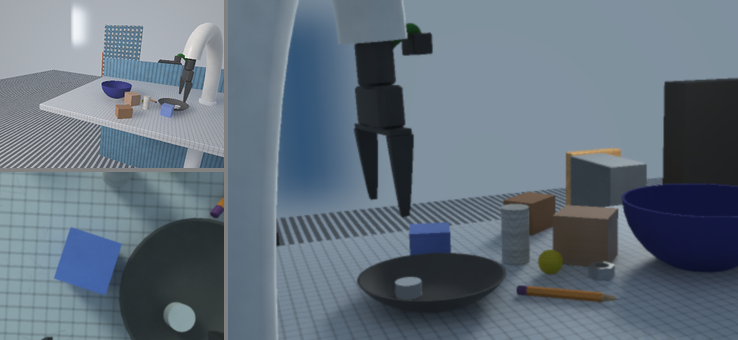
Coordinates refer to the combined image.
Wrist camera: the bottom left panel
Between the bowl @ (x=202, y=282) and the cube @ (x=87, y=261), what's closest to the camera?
cube
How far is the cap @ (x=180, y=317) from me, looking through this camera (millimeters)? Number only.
233
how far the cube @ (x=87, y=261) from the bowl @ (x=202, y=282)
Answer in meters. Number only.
0.131
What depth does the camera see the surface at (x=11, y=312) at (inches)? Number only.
9.2
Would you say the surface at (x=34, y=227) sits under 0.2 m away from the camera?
No.
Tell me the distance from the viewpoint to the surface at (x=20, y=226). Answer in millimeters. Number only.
240
